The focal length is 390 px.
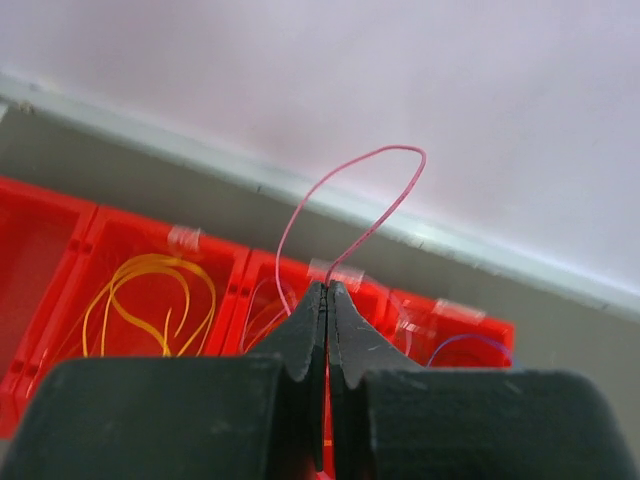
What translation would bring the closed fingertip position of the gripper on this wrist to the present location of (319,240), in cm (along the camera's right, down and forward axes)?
(-0.7, -1.9, 26.5)

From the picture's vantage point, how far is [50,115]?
0.396 metres

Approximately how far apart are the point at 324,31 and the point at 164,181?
0.237 metres

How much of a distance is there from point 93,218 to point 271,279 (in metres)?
0.152

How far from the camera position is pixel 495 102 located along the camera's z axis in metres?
0.256

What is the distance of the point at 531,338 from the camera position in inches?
17.12

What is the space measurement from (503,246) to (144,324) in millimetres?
391

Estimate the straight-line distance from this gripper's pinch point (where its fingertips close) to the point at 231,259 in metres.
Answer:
0.181

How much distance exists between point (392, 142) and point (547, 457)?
320 millimetres

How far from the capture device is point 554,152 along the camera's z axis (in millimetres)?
285

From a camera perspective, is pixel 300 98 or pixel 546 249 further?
pixel 546 249

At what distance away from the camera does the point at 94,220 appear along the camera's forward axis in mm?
296

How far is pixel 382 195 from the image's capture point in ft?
1.390

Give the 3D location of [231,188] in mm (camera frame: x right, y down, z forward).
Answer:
(-98, -55, 411)

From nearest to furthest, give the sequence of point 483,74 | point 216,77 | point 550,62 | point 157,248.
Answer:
point 550,62 < point 483,74 < point 216,77 < point 157,248

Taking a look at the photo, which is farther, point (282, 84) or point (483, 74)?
point (282, 84)

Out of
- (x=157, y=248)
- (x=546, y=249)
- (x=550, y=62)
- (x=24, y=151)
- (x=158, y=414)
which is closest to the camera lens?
(x=158, y=414)

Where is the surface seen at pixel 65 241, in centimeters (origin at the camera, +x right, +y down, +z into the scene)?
(-23.9, 0.1, 35.5)

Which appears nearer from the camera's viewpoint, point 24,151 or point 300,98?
point 300,98

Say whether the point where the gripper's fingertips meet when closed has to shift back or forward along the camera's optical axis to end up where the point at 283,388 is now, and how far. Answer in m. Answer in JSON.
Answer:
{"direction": "back", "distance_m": 0.106}

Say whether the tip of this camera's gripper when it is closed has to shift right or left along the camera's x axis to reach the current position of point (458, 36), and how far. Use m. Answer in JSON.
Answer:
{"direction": "right", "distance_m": 0.074}

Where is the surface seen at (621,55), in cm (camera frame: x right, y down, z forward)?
(15.5, -9.7, 20.2)

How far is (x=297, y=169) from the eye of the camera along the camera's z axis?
422 mm

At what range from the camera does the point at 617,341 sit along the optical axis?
0.459m

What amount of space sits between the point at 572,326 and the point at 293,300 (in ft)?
1.088

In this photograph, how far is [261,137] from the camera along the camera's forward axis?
38.3 cm

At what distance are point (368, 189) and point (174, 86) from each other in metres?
0.211
